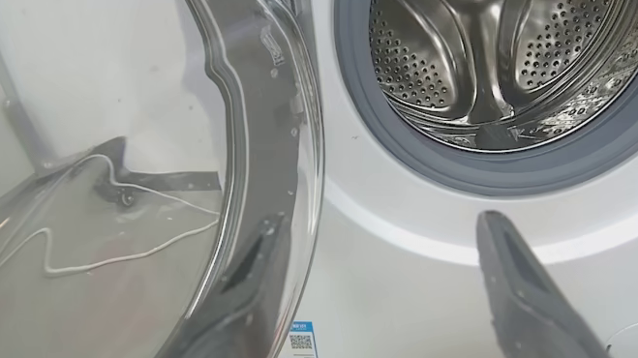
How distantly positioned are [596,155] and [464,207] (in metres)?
0.145

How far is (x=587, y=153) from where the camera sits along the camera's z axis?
44.8 centimetres

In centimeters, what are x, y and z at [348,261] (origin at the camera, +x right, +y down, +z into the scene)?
(3.2, 9.4, 53.2)

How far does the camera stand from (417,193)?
19.59 inches

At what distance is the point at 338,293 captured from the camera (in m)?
0.560

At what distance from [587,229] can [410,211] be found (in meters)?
0.195

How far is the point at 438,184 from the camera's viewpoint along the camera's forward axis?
0.489 m

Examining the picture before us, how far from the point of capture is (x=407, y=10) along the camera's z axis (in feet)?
2.487

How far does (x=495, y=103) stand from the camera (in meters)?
0.801

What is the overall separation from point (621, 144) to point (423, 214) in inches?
8.40

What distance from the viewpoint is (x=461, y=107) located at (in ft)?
2.698

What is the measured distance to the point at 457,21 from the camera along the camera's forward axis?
2.486ft

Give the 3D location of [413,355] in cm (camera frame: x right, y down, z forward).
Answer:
(12.2, 23.1, 59.8)

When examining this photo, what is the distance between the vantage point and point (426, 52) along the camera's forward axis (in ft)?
2.583

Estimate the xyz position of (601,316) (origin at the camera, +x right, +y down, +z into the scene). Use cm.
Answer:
(33.8, 16.7, 51.9)

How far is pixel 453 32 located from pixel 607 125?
0.373 meters
